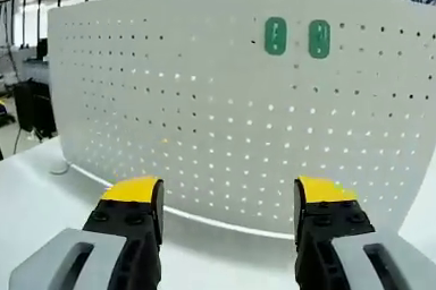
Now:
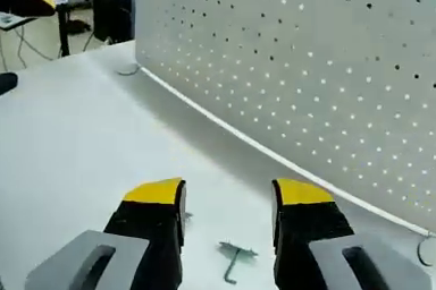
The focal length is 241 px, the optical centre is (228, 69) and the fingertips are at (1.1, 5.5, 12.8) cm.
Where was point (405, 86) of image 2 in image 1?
[304, 141]
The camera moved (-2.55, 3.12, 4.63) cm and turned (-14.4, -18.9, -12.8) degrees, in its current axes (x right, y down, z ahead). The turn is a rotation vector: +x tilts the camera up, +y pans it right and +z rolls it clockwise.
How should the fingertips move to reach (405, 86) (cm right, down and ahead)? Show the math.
Same point in image 1: (304, 141)
Lens distortion: too large to triangulate
Depth ≈ 21.1 cm
Right of the camera ≈ 19.5 cm
Down from the camera ≈ 1.8 cm
From the fingertips = (right, down, depth) − fingertips = (19.5, 1.8, 21.1) − (1.1, 5.5, 12.8) = (18.4, -3.7, 8.3) cm
If I closed now, would that point be between the fingertips? no
